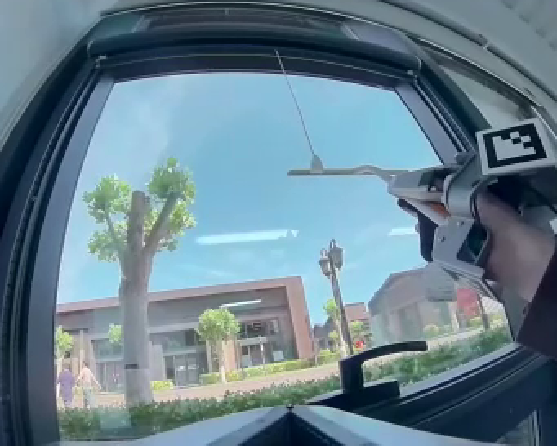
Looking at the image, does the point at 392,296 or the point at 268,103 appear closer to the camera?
the point at 392,296

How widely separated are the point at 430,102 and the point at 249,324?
2.265 feet

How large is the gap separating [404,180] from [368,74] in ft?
1.649

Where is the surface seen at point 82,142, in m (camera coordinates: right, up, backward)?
(-0.363, 0.170, -0.409)

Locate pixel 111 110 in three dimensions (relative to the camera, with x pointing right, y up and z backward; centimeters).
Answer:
(-37.8, 28.0, -51.9)

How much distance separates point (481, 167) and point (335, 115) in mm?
462

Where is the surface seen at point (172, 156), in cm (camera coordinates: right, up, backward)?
(-20.0, 13.3, -46.4)

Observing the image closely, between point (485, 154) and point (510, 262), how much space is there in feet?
0.317

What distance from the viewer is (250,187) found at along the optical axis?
44.3 centimetres

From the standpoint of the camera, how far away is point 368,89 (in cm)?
70.3

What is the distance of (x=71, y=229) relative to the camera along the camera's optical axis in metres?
0.344

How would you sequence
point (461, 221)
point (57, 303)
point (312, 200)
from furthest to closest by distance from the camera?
1. point (312, 200)
2. point (57, 303)
3. point (461, 221)

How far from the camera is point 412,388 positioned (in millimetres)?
247

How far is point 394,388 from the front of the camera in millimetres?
237

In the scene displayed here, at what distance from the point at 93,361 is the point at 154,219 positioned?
0.232 meters

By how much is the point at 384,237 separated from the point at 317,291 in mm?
173

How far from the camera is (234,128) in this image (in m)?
0.523

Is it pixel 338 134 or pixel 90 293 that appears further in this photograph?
pixel 338 134

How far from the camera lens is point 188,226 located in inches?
15.20

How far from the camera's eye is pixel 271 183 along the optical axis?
0.453 meters

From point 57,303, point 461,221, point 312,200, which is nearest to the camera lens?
point 461,221

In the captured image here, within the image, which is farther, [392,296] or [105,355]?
[392,296]

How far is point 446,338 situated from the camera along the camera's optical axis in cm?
33.7
